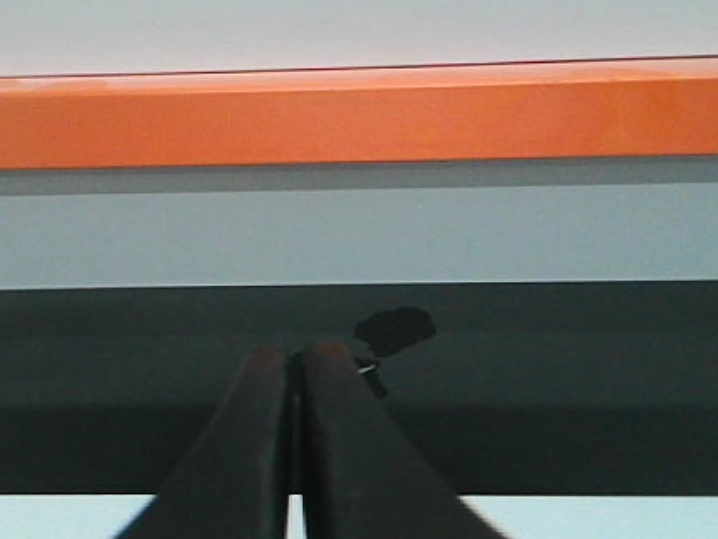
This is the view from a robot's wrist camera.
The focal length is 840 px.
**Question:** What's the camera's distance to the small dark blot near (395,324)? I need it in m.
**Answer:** approx. 0.444 m

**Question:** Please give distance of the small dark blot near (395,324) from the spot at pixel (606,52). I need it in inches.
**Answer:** approx. 9.5 in

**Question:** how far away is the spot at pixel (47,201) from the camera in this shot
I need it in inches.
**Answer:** approx. 8.9 in

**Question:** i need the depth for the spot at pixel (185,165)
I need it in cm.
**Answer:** approx. 21.4 cm

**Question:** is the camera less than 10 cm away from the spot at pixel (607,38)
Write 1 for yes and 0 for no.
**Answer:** 0

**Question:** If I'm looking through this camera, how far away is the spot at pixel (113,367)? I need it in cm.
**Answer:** approx. 40.0 cm

